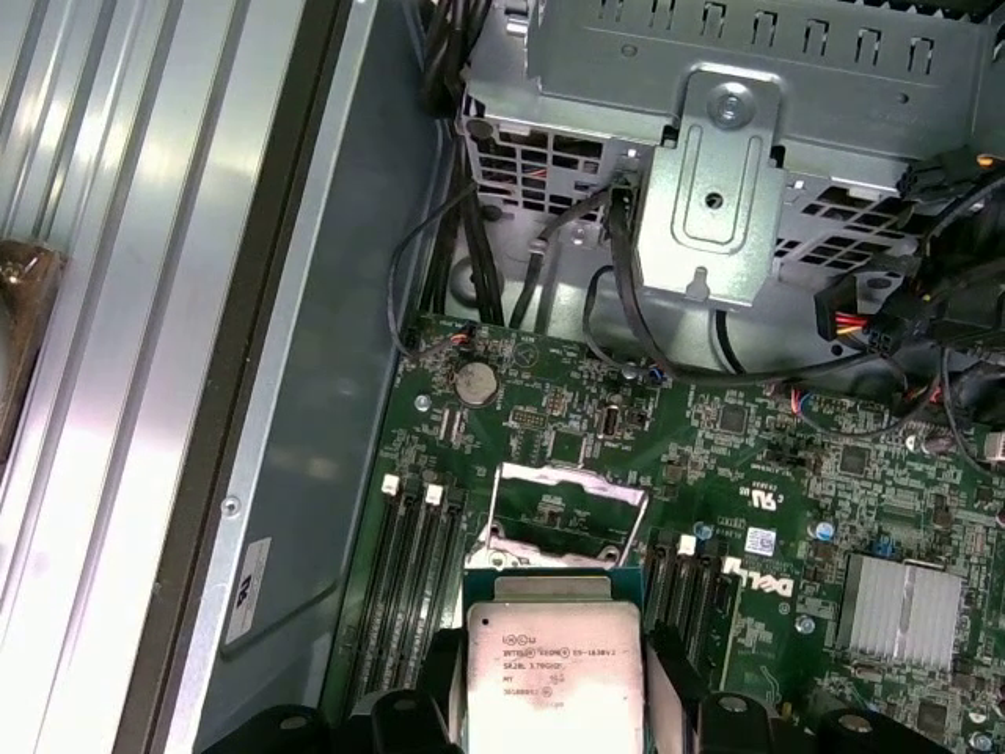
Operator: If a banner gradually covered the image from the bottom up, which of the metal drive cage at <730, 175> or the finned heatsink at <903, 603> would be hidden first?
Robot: the finned heatsink
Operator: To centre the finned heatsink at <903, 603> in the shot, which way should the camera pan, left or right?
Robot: right
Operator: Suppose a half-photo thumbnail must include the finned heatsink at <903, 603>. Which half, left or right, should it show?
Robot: right
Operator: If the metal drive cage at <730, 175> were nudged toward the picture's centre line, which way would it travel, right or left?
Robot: left
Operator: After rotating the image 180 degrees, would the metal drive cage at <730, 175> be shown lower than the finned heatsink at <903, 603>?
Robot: yes
